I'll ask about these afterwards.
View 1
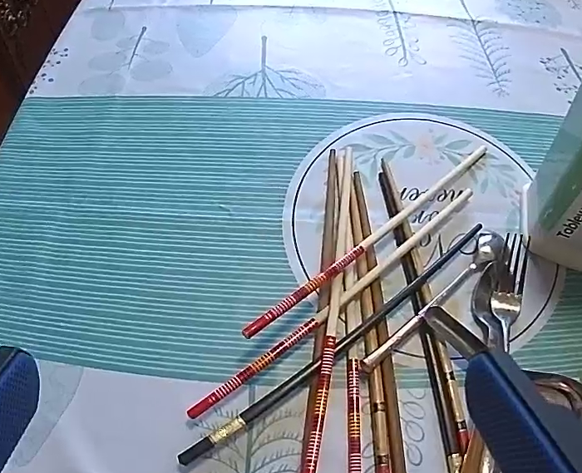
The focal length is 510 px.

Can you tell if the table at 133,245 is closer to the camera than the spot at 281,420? No.
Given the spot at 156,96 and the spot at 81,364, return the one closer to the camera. Closer: the spot at 81,364
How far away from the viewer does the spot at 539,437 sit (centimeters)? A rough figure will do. Somewhere near 8 centimetres.
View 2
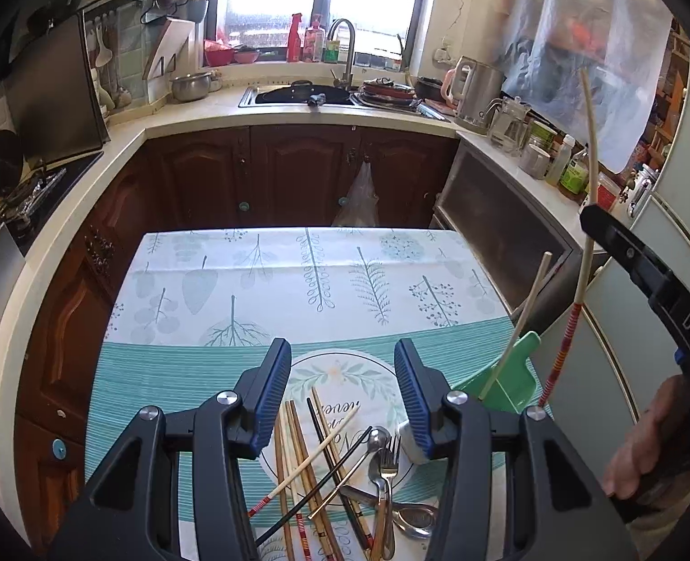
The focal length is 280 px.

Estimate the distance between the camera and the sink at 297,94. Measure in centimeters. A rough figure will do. Looks like 89 centimetres.
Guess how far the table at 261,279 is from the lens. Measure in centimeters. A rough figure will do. It's about 42 centimetres away.
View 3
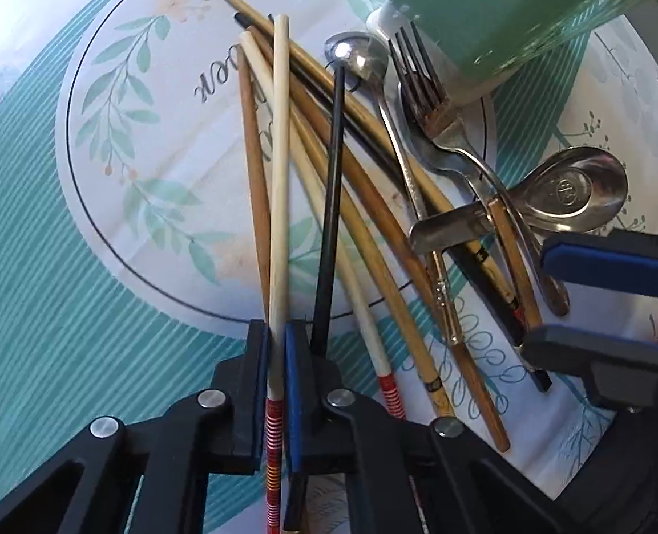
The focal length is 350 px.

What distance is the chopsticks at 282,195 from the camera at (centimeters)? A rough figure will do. The chopsticks at 282,195 sit about 12 centimetres away.
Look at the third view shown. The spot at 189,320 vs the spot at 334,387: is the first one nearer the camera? No.
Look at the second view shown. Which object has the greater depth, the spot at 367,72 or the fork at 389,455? Probably the spot at 367,72.
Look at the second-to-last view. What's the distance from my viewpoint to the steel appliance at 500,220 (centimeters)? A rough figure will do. About 74 centimetres.
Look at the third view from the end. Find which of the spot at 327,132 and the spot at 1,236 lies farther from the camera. The spot at 327,132 is farther.
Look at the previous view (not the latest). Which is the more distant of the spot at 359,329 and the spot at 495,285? the spot at 495,285
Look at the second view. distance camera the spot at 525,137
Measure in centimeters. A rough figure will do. About 75 centimetres from the camera.
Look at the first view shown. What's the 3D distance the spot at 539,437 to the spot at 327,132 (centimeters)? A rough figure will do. Just about 33 centimetres.
